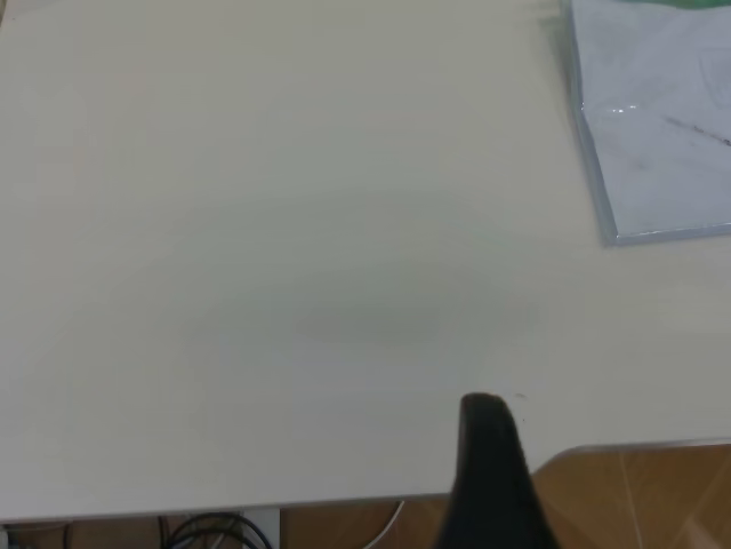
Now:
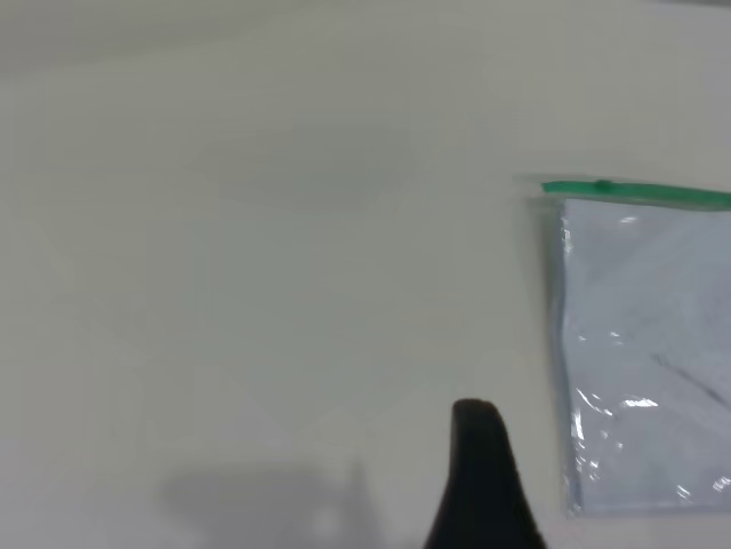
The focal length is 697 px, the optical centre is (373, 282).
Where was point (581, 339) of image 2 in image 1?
[599, 110]
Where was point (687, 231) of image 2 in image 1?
[683, 22]
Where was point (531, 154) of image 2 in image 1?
out of view
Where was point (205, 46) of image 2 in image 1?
out of view
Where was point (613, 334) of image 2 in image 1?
[627, 104]
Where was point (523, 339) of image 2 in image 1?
[547, 116]
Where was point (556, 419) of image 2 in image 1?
[583, 173]
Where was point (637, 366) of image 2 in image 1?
[652, 126]
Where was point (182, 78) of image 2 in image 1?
out of view
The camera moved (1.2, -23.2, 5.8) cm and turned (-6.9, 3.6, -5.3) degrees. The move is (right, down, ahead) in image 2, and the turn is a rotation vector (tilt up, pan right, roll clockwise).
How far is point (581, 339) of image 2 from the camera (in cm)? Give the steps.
Same point in image 1: (599, 110)
Lens distortion: small
With the camera's turn undone = (599, 110) rotated by (6.9, -3.6, 5.3) degrees = (578, 43)
Shift in y = 43 - 339 = -296 px
Pixels from centre = 43 - 282 = -239 px
Depth = (focal length * move down - pixels from centre * move ahead) / shift = (697 * (-23.2) - (-239) * 5.8) / (-296) = (-16170.4 - (-1386.2)) / (-296) = -14784.2 / (-296) = 49.9 cm
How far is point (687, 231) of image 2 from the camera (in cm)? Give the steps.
Same point in image 1: (683, 22)
Lens distortion: small
With the camera's turn undone = (683, 22) rotated by (6.9, -3.6, 5.3) degrees = (673, -40)
Shift in y = -40 - 231 = -271 px
Pixels from centre = -40 - 282 = -322 px
Depth = (focal length * move down - pixels from centre * move ahead) / shift = (697 * (-23.2) - (-322) * 5.8) / (-271) = (-16170.4 - (-1867.6)) / (-271) = -14302.8 / (-271) = 52.8 cm
